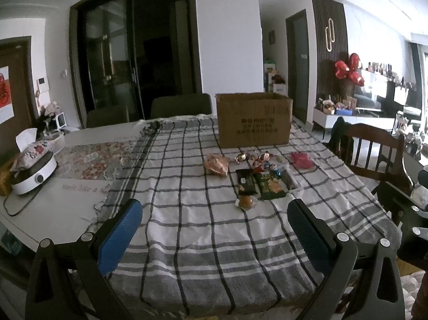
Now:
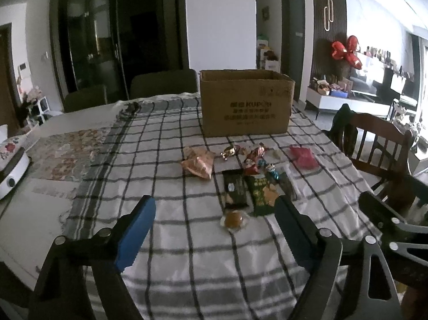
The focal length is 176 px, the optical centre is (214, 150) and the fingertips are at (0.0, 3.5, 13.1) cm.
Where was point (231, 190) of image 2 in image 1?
[243, 182]
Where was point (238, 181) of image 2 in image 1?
[248, 177]
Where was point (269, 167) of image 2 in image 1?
[272, 167]
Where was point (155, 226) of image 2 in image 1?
[184, 208]
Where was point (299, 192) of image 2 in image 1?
[297, 183]
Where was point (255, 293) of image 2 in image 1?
[264, 253]
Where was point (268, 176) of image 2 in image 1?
[272, 173]
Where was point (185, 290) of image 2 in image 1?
[208, 251]
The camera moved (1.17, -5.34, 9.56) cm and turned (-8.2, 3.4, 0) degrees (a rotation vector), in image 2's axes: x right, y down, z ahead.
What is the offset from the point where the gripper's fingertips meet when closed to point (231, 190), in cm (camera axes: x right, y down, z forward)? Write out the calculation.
Match in image 1: (243, 182)
Lens distortion: small
Without the rotation = (243, 182) rotated by (8.2, -3.4, 0) degrees = (232, 156)
Disparity in y = 156 - 190 = -34 px
Pixels from centre = 156 - 150 = 6 px
Depth = (focal length * move down - pixels from centre * move ahead) / disparity = (176 * (-5.34) - 6 * 9.56) / (-34) = (-939.84 - 57.36) / (-34) = -997.2 / (-34) = 29.3 cm
Right of the camera = (x - centre x) * depth / focal length = (231 - 214) * 29.3 / 176 = 2.8 cm
Down from the camera = (y - centre y) * depth / focal length = (190 - 150) * 29.3 / 176 = 6.7 cm
Offset = (right, down, depth) - fingertips = (2.8, 6.7, 29.3) - (0.0, 3.5, 13.1) = (2.8, 3.2, 16.2) cm
Would closing now pinch that exact spot? no
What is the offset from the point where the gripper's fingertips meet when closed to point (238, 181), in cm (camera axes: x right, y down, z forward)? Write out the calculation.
Match in image 1: (248, 177)
Lens distortion: small
Without the rotation = (248, 177) rotated by (8.2, -3.4, 0) degrees = (237, 151)
Disparity in y = 151 - 181 = -30 px
Pixels from centre = 151 - 150 = 1 px
Depth = (focal length * move down - pixels from centre * move ahead) / disparity = (176 * (-5.34) - 1 * 9.56) / (-30) = (-939.84 - 9.56) / (-30) = -949.4 / (-30) = 31.6 cm
Right of the camera ≈ 4.2 cm
Down from the camera ≈ 5.7 cm
Offset = (right, down, depth) - fingertips = (4.2, 5.7, 31.6) - (0.0, 3.5, 13.1) = (4.2, 2.2, 18.5) cm
Would closing now pinch that exact spot? no
